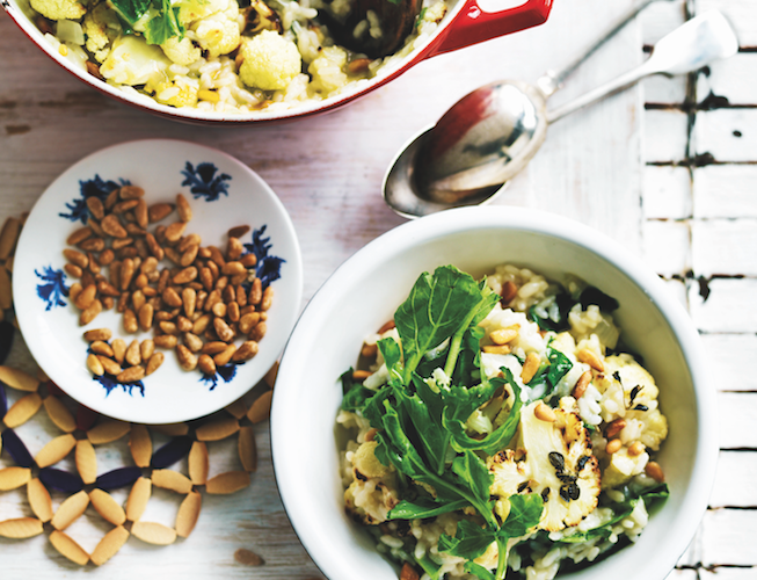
Seen from the camera, the spoon handle at [668, 57] lies at a depth of 17 in.
The distance from the camera to the blue and white plate is 17 in.
Of the cauliflower floret at [551, 468] and the point at [209, 419], the one farther from the camera is the point at [209, 419].
